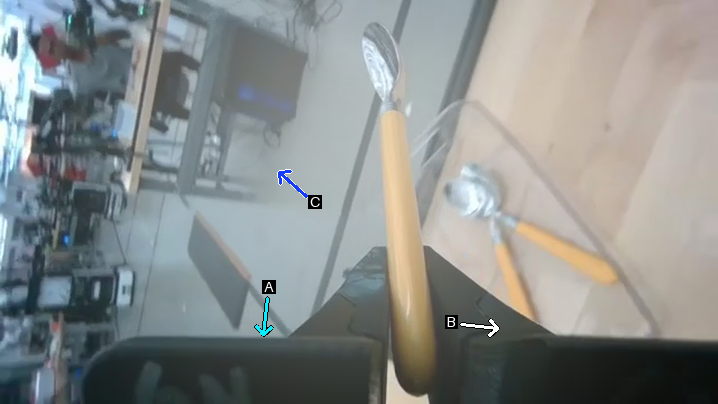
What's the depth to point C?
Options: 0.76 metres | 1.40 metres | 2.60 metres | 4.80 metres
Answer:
2.60 metres
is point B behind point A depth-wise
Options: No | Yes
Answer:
No
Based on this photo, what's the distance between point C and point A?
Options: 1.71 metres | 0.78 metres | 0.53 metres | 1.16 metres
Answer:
1.16 metres
